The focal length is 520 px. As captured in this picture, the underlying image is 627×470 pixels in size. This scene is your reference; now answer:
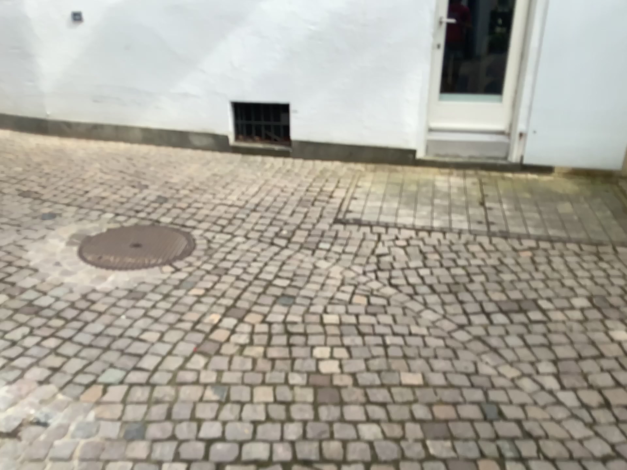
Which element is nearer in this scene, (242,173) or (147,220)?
(147,220)

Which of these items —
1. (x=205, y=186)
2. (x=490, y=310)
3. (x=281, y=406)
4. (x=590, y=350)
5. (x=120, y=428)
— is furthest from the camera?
(x=205, y=186)

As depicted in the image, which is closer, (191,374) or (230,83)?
(191,374)

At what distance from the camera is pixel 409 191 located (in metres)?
4.26

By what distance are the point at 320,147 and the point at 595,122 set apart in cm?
234

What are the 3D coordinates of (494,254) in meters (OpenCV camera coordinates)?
(1.20, 0.12, 3.32)

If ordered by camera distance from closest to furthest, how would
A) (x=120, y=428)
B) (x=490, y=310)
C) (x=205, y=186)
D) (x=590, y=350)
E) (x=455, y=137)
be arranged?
(x=120, y=428)
(x=590, y=350)
(x=490, y=310)
(x=205, y=186)
(x=455, y=137)

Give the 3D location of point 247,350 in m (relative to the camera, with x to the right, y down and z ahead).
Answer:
(-0.28, 0.53, 2.37)

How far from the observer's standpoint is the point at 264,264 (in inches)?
126

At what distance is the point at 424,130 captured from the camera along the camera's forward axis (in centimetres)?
468

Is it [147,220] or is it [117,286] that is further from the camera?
[147,220]

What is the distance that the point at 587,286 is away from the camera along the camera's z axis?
2.95 meters

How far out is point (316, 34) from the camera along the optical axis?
15.0ft

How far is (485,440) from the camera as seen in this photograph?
6.34 ft

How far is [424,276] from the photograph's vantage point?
121 inches

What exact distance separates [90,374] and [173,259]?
1163 mm

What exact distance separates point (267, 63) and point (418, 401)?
11.8ft

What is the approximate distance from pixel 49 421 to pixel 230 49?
149 inches

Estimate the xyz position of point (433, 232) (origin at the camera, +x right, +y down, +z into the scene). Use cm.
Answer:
(88, -2, 362)

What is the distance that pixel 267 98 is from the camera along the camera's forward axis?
16.0 feet

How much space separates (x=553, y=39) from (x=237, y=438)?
3863 mm

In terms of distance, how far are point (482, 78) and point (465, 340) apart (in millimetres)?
3013

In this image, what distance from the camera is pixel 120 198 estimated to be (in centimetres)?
415
